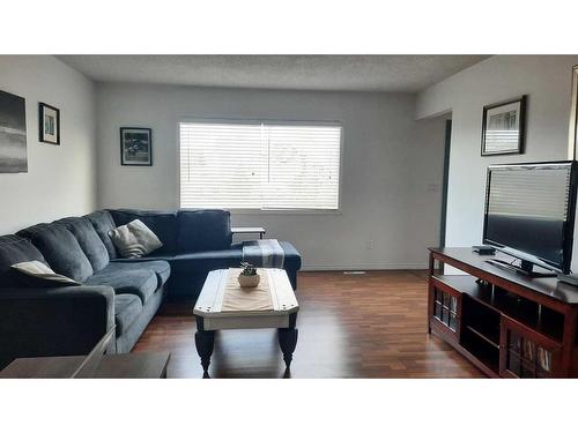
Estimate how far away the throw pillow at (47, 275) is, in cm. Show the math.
Opposite edges: (10, 267), (80, 285)
True size ≈ 39.9 cm
Apparent size = √((80 − 10)² + (285 − 267)²) = 72 px
Focal length ≈ 390 px
Distance = focal length × true size / apparent size = 390 × 39.9 / 72 = 216.1 cm
